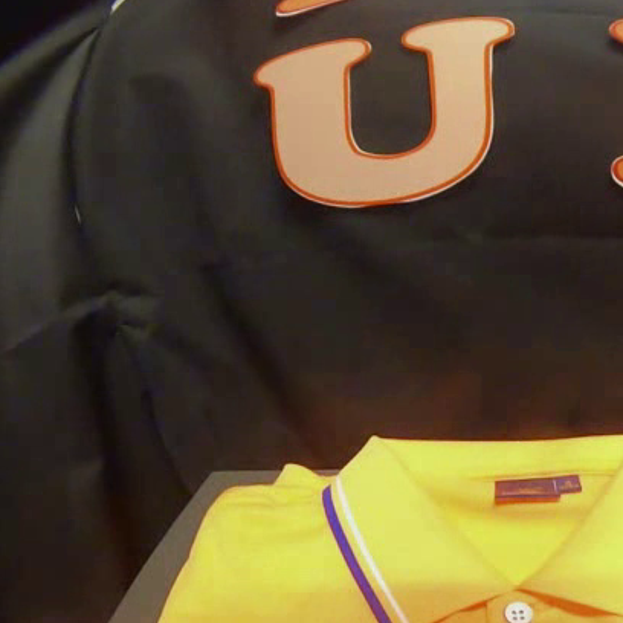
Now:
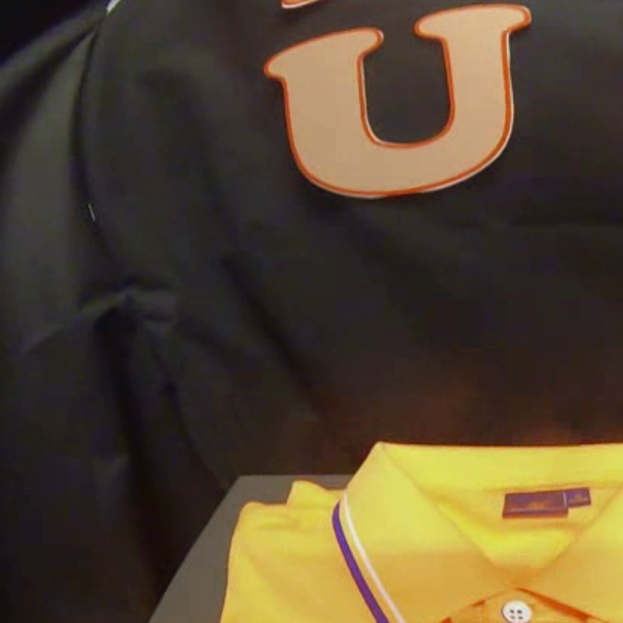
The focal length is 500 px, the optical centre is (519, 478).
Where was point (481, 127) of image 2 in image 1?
[461, 139]
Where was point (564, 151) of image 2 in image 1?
[541, 162]
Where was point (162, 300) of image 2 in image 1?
[141, 305]
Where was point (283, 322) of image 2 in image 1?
[260, 330]
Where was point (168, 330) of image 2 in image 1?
[146, 336]
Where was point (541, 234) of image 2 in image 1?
[517, 243]
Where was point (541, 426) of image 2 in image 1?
[515, 436]
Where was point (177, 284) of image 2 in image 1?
[158, 289]
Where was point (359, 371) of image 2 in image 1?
[335, 380]
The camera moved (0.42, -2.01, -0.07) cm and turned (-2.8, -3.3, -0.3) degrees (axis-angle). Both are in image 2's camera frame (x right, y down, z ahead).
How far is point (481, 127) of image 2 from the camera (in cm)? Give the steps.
Match in image 1: (461, 139)
Lens distortion: too large to triangulate
Depth by eye ≈ 43.9 cm
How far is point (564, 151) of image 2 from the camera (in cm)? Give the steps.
Match in image 1: (541, 162)
Lens distortion: too large to triangulate
Depth by eye ≈ 46.3 cm
